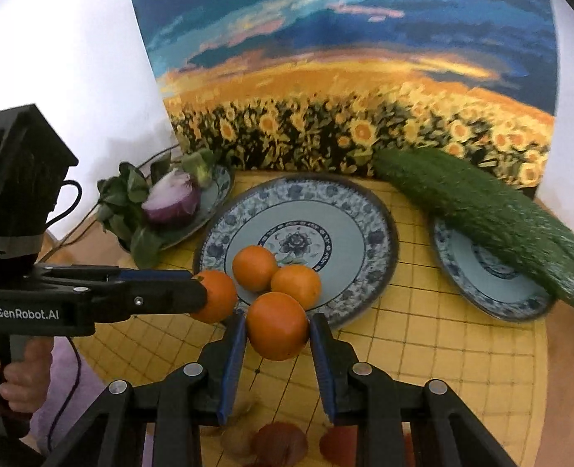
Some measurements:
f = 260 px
[INFO] point (283, 93) z-depth: 0.250 m
[INFO] depth of point (491, 199): 0.149 m
[INFO] depth at point (324, 124): 0.258 m
[INFO] range point (283, 93) to point (366, 249): 0.186 m
[INFO] range to point (442, 296): 0.163 m
[INFO] line length point (324, 124) to point (406, 93): 0.096 m
[INFO] point (366, 249) camera depth: 0.200 m
